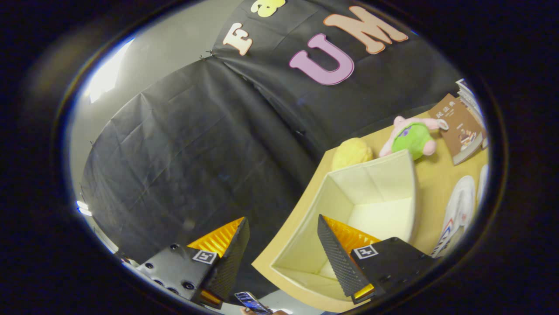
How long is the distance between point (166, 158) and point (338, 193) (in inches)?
31.36

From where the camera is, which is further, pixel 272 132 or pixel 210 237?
pixel 272 132

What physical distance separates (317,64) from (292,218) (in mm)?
909

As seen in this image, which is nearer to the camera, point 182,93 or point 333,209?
point 333,209

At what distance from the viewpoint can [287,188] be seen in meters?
0.842

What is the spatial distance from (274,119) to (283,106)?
0.117 meters

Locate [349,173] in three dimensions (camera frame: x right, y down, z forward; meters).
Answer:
(0.139, 0.025, 0.275)

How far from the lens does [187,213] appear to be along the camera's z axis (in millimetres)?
566

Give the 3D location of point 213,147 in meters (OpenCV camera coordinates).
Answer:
(-0.368, -0.093, 0.703)

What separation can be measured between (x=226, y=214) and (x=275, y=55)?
107.4cm

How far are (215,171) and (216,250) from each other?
0.681 m

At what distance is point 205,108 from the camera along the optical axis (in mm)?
708

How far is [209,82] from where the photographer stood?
73.2 centimetres

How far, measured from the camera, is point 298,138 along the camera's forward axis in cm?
93.2

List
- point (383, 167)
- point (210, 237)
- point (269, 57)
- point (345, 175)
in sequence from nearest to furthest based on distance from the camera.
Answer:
point (210, 237) → point (383, 167) → point (345, 175) → point (269, 57)

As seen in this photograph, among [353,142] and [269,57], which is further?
[269,57]

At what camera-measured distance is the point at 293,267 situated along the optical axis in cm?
19.8

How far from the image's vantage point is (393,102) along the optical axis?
50.0 cm

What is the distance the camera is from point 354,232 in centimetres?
9.6

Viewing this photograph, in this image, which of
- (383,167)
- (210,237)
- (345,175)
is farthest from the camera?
(345,175)

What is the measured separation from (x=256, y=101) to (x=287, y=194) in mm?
691

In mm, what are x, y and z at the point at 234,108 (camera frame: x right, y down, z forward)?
(-294, -380, 781)

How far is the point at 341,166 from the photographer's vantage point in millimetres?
451
